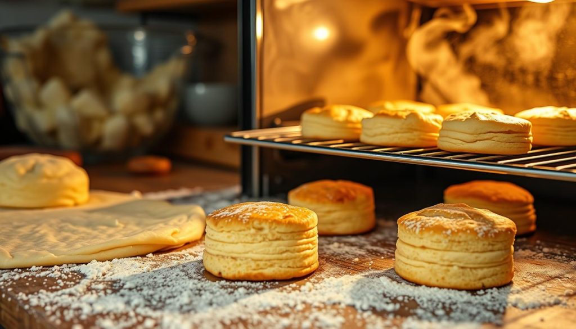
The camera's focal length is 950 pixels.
Input: Please report the distance between the lens and the stack of biscuits @ (261, 242). [centimeters] Format: JSON
Output: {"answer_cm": 52.6}
Input: Looking at the picture, what's the actual width of the baked biscuit @ (455, 247)? [centimeters] Format: JSON
Output: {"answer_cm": 6.4}
Input: Give me the range from the camera to the baked biscuit @ (455, 247). [centimeters] Format: JSON
Output: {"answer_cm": 51.2}
